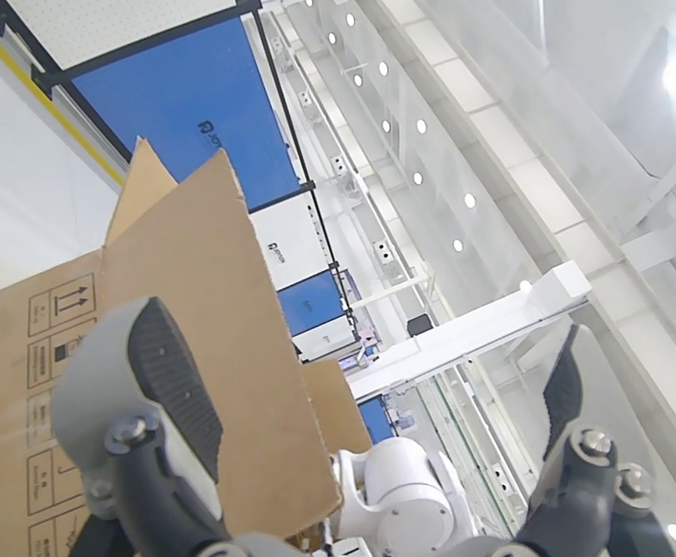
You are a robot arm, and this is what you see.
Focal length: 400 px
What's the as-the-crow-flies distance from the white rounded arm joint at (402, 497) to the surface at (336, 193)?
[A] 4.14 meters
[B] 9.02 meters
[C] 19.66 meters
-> [B]
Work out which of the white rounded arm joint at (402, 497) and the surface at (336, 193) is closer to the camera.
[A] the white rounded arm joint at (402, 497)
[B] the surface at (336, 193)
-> [A]
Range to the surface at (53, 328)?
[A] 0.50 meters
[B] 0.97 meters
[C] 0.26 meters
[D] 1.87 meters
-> [C]
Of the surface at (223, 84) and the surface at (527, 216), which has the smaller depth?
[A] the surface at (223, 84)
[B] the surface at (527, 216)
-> [A]
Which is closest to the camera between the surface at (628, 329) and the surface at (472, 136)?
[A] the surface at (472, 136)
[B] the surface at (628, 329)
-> [B]
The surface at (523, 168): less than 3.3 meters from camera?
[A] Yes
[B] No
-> [B]
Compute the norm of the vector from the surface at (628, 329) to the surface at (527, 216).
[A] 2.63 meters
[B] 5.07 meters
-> [A]
